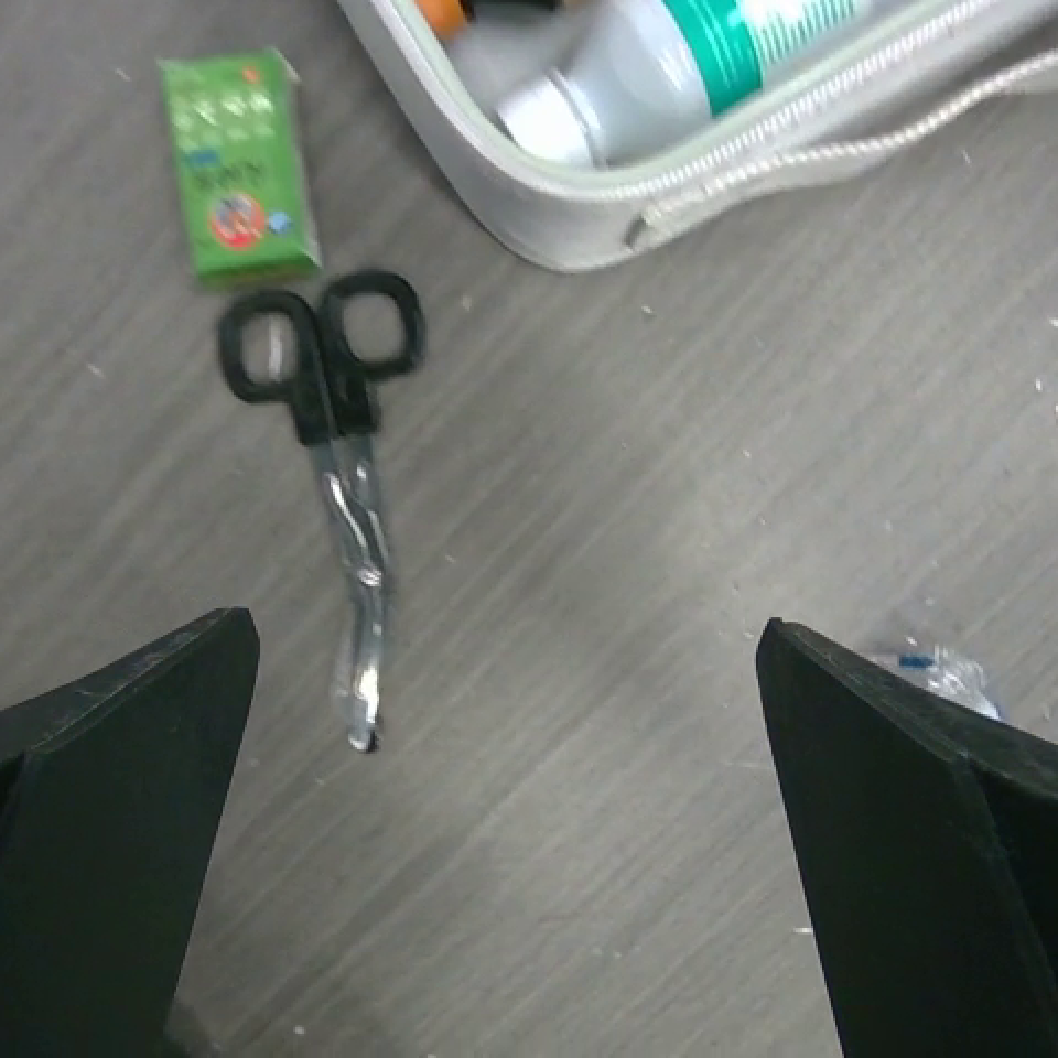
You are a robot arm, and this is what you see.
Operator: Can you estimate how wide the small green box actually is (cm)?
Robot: Approximately 3.5 centimeters.
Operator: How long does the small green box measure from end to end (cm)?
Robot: Approximately 6.1 centimeters.
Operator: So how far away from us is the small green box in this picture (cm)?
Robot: Approximately 23.8 centimeters.
